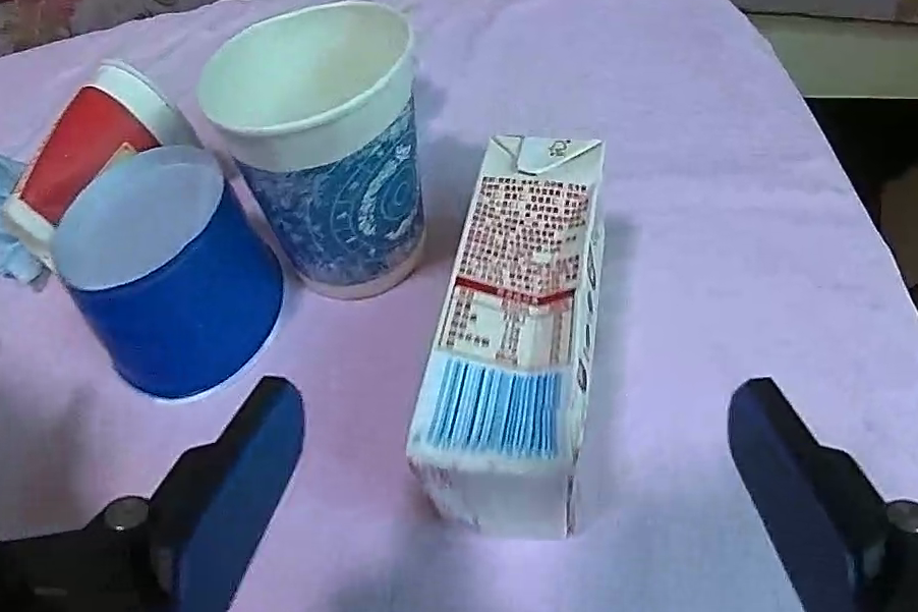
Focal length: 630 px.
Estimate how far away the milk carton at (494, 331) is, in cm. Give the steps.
Real size ~ 3.8 cm
Edge pixels: (437, 325), (593, 344)
Size in pixels = sqrt((593 - 437)**2 + (344 - 325)**2) = 157 px
Depth = focal length * real size / size in pixels = 630 * 3.8 / 157 = 15.2 cm
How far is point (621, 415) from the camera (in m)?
0.180
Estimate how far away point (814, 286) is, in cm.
20.9
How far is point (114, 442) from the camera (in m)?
0.174
